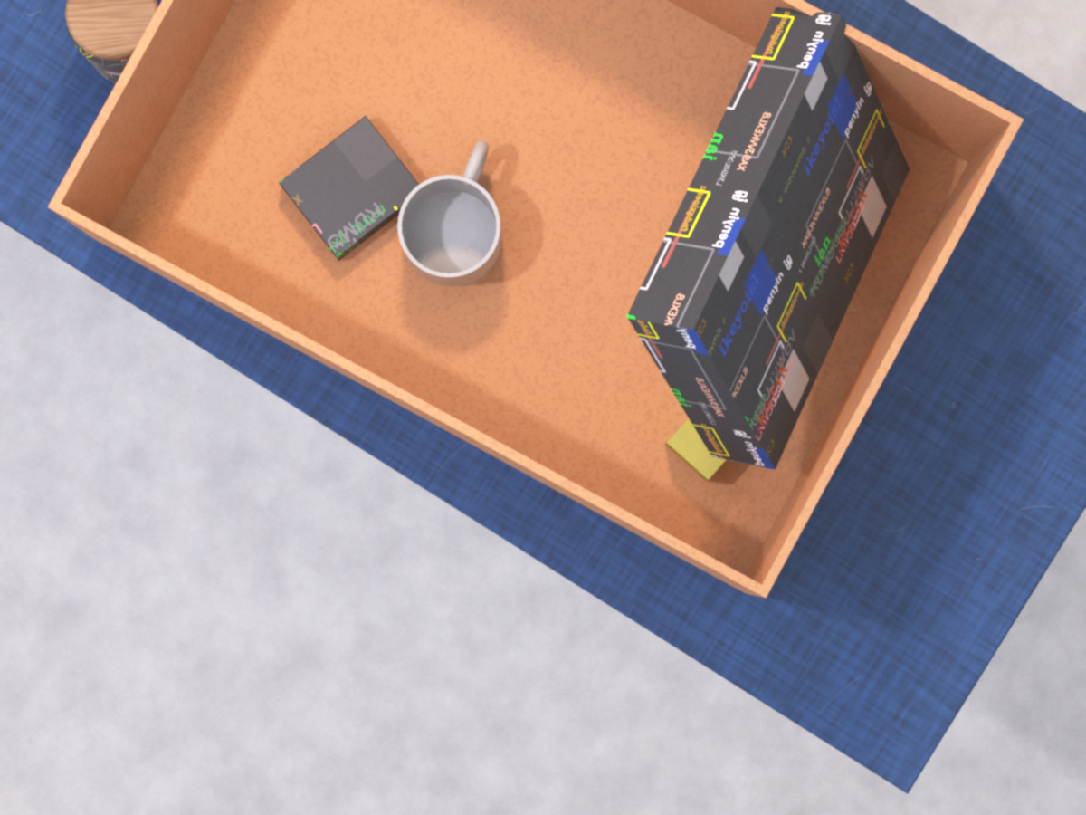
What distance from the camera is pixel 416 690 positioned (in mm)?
3186

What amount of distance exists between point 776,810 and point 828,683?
870 mm

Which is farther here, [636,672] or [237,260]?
[636,672]

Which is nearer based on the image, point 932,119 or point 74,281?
point 932,119

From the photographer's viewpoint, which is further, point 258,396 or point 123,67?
point 258,396

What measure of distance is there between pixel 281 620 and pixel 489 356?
91.9 centimetres

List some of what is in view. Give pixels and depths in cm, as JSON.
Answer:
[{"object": "mug", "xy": [452, 225], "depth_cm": 234.9}]

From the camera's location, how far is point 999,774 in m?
3.180

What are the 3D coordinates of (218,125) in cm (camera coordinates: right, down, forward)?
(-26.3, -22.9, 235.7)

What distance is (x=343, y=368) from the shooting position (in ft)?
6.990

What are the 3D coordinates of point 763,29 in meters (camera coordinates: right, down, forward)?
(0.173, -0.296, 2.276)

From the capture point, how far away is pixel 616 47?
236.0 cm

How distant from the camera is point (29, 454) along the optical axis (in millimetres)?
3200

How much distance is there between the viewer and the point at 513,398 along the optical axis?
234.6 centimetres

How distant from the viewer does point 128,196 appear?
2.355 m

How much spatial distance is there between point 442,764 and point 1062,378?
1070mm

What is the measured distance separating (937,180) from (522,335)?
1.177 feet

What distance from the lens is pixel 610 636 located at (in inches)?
125.52
